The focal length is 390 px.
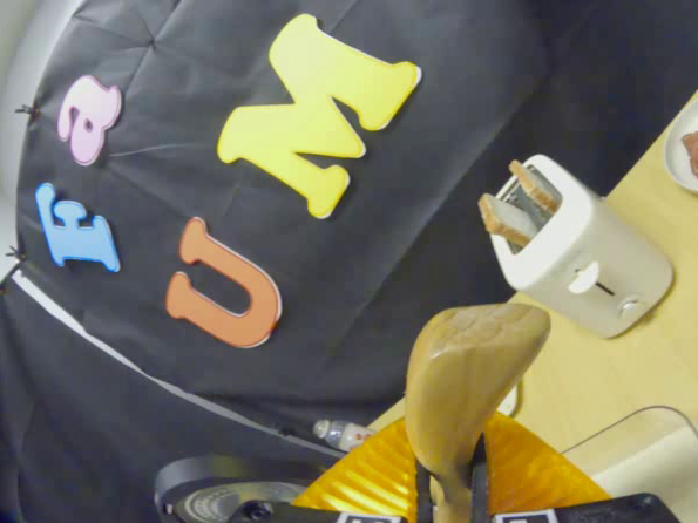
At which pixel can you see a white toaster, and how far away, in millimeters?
[585,253], 292 millimeters

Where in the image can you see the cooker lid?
(215, 500)

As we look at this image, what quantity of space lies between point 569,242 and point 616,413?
22.0 cm

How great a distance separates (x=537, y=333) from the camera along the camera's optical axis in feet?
0.258

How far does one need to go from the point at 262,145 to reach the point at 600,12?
695 mm

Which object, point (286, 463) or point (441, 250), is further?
point (441, 250)

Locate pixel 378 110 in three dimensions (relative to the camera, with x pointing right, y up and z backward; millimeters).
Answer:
(40, 301, -621)

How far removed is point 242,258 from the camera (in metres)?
0.821

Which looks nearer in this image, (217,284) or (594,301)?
(594,301)

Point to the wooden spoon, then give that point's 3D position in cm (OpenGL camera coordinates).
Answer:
(472, 375), at (2.8, -3.1, -8.2)

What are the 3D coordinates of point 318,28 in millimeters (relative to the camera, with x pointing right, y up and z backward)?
(-88, 481, -575)

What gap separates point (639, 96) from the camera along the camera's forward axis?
0.455 meters

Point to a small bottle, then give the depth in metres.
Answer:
(339,433), 0.592 metres

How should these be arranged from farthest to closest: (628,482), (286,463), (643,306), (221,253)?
(221,253) → (286,463) → (643,306) → (628,482)

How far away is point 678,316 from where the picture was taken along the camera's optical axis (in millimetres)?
276

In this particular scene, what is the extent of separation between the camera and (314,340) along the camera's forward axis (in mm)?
866

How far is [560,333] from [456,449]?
449mm

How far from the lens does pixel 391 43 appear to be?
55.4 centimetres

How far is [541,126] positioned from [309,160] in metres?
0.430

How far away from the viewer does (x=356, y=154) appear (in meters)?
0.669

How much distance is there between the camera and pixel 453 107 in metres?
0.575
